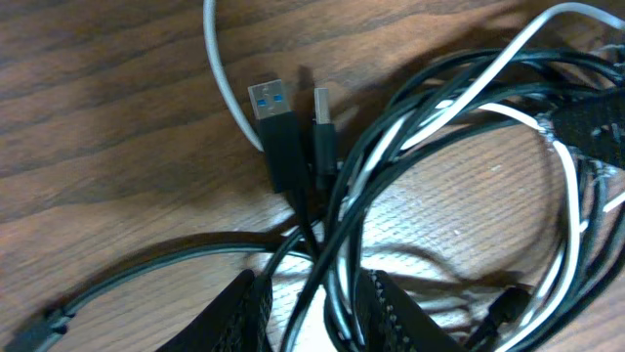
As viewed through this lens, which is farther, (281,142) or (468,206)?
(468,206)

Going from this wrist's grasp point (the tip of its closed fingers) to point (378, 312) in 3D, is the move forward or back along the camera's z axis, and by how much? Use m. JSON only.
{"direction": "back", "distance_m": 0.022}

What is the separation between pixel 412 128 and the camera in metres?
0.113

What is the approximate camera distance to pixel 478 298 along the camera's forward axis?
0.153m

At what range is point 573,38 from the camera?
13.2 cm

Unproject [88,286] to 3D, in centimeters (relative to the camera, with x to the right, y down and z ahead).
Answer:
(-8.8, 4.3, 12.2)

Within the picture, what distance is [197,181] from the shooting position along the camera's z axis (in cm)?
12.0

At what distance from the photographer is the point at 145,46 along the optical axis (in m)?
0.108

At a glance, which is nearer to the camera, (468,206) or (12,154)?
(12,154)

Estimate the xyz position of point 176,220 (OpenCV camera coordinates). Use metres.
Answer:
(-0.054, 0.017, 0.122)

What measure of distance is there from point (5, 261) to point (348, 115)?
0.138 m

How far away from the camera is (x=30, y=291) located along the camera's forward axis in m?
0.119

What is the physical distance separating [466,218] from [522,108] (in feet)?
0.169

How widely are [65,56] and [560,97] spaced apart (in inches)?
7.12

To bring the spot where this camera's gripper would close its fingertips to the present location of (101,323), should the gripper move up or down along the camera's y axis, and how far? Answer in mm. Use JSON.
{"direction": "down", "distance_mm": 25}

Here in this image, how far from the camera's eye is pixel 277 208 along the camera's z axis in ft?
0.418

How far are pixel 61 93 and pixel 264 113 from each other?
2.72 inches

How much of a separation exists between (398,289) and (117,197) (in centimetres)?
10.4

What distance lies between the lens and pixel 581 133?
0.367 feet

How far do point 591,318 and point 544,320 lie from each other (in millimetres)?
48

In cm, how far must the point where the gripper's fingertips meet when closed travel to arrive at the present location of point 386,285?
2.5

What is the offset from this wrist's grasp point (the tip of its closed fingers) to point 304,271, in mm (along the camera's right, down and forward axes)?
(-4, 7, 40)

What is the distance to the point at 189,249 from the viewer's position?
12.3cm

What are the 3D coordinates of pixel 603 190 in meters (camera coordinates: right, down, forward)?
(0.127, 0.006, 0.139)
